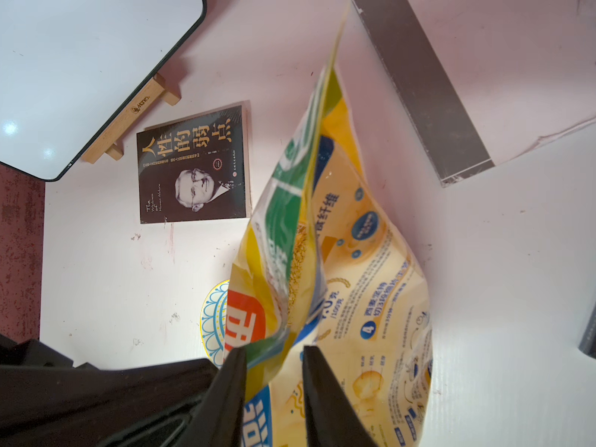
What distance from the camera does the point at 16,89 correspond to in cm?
29.8

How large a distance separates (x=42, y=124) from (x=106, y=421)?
466 millimetres

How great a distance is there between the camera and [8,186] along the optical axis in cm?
49.6

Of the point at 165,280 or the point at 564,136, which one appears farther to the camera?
the point at 165,280

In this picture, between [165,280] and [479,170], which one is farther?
[165,280]

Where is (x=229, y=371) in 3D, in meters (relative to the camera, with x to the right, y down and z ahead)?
(-0.022, 0.043, 0.078)

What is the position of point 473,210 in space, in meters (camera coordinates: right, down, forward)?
(0.176, -0.013, 0.276)

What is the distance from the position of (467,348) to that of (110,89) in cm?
54.0

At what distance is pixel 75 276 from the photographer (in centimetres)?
48.3

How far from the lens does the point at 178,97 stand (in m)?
0.381

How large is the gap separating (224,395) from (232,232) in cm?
30.4

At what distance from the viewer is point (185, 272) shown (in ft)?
1.280

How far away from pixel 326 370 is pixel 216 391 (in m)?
0.034

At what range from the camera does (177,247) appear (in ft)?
1.294

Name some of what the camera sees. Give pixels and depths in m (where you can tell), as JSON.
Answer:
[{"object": "whiteboard", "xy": [9, 127], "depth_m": 0.327}, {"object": "oat bag", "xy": [363, 270]}]

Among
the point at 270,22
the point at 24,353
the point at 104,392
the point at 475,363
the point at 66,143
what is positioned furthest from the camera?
the point at 66,143

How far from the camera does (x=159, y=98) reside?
0.399 meters

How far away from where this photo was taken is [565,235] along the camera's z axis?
25.6 centimetres
